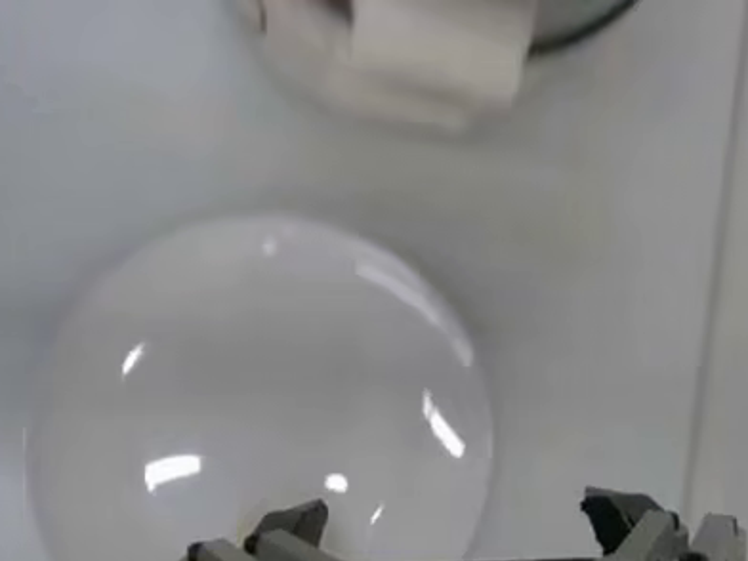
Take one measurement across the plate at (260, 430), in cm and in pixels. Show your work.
Actual size ≈ 30.9 cm
Edges: (35, 480), (471, 346)
Size in pixels = √((471 − 35)² + (480 − 346)²) = 456 px
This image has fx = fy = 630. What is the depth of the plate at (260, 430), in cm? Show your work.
Distance = focal length × actual size ÷ size in pixels = 630 × 30.9 ÷ 456 = 42.7 cm
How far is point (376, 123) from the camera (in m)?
0.48
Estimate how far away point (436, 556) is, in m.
0.48
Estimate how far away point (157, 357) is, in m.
0.42
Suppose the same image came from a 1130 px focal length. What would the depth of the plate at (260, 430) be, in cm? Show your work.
Distance = focal length × actual size ÷ size in pixels = 1130 × 30.9 ÷ 456 = 76.6 cm
